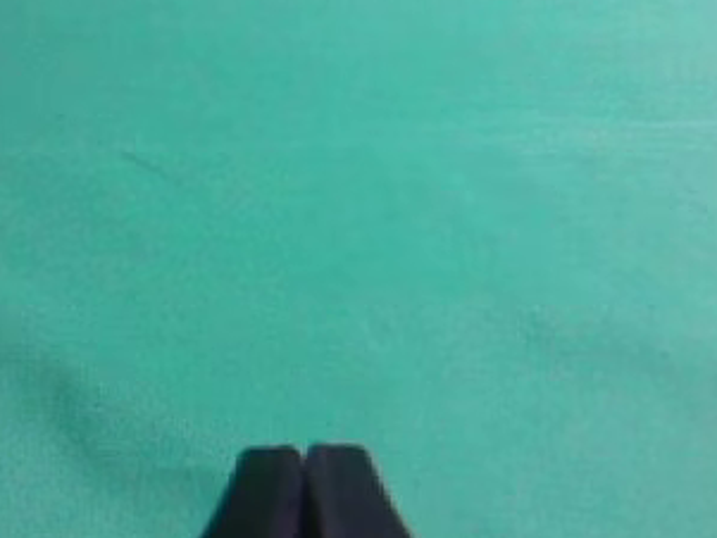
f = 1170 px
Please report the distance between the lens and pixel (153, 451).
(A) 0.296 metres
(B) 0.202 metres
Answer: (A) 0.296 metres
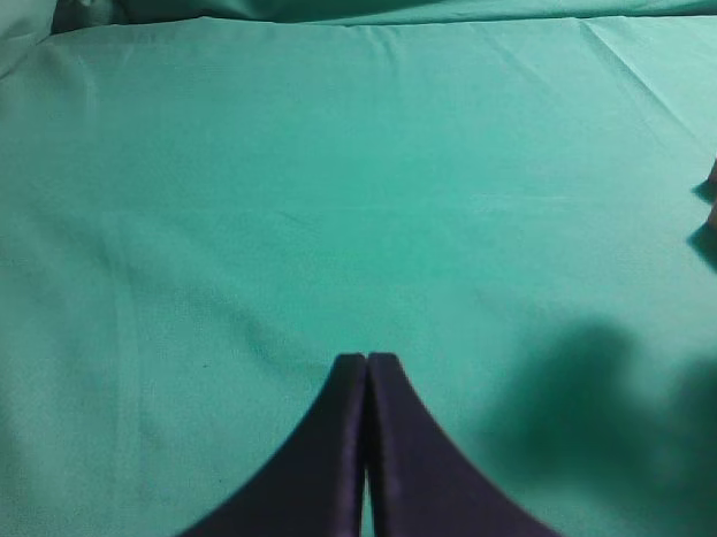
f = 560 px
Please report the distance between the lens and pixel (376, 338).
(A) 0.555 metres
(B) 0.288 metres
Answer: (B) 0.288 metres
